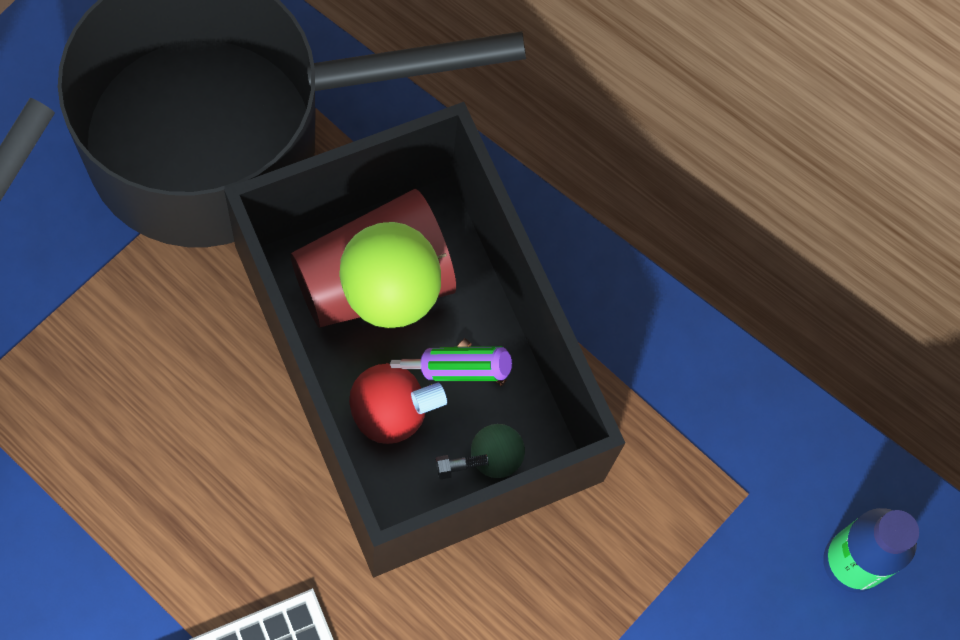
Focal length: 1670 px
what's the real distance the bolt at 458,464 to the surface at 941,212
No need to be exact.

0.4 m

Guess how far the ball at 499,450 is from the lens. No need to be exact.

1.3 m

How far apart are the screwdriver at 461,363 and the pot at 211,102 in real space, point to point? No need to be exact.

0.4 m

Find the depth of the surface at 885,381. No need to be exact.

1.6 m

